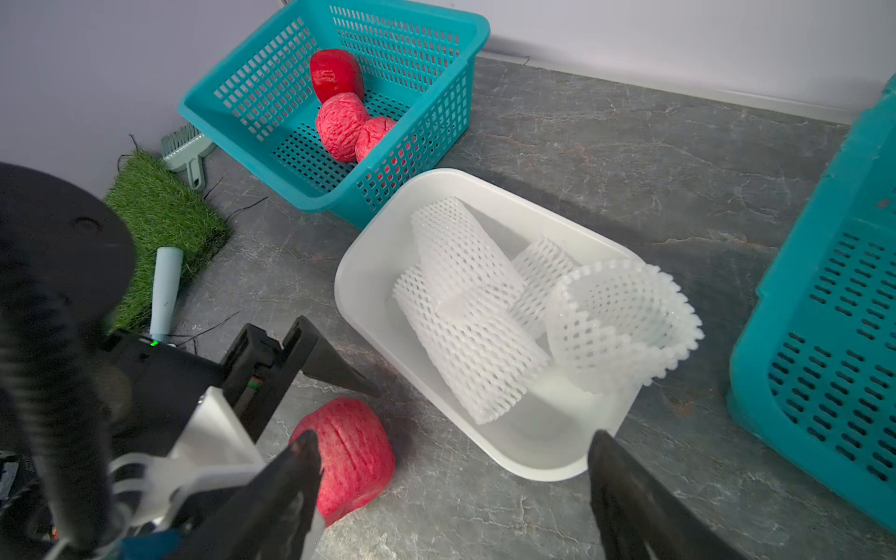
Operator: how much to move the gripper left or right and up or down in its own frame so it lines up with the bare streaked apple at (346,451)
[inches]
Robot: left: 3.0 in, down: 4.6 in
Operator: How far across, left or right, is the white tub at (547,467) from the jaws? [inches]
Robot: right: 2.3 in
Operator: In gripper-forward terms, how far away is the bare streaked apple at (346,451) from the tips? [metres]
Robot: approximately 0.083 m
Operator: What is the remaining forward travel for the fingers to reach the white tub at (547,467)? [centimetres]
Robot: approximately 5.9 cm
